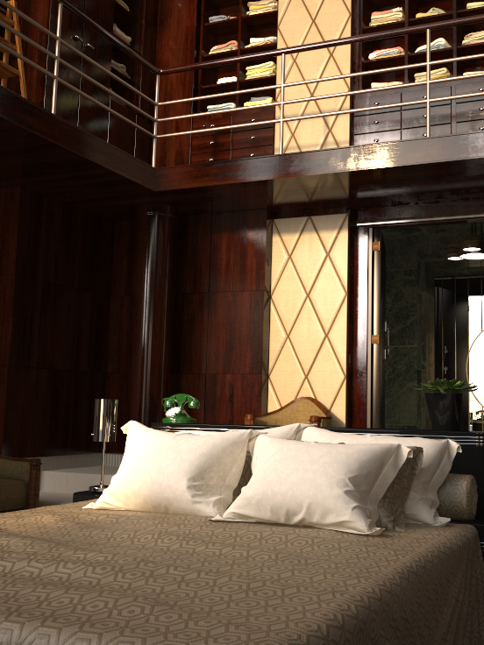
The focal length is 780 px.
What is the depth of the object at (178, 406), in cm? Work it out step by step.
Opposite edges: (162, 404), (199, 404)
Actual size ≈ 16.6 cm
Size in pixels = 199 − 162 = 37 px
Distance = focal length × actual size ÷ size in pixels = 780 × 16.6 ÷ 37 = 349.9 cm
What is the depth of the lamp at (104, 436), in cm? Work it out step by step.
Opposite edges: (106, 398), (100, 492)
Actual size ≈ 40.1 cm
Size in pixels = √((106 − 100)² + (492 − 398)²) = 94 px
Distance = focal length × actual size ÷ size in pixels = 780 × 40.1 ÷ 94 = 332.7 cm
